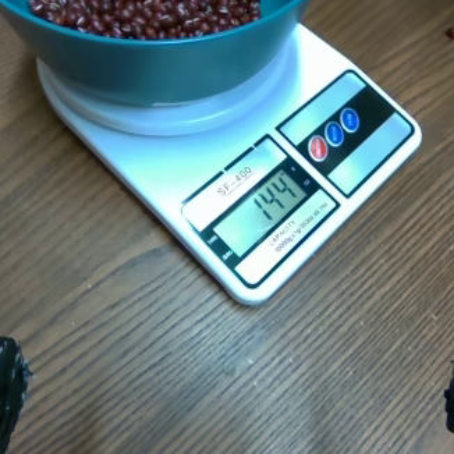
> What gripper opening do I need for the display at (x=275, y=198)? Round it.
The display at (x=275, y=198): about 2 centimeters.
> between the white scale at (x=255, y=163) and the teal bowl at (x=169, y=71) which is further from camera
The white scale is deeper.
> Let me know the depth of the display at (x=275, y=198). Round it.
The display at (x=275, y=198) sits about 24 centimeters away.
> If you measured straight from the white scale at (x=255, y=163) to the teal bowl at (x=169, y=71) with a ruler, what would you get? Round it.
The distance is about 7 centimeters.
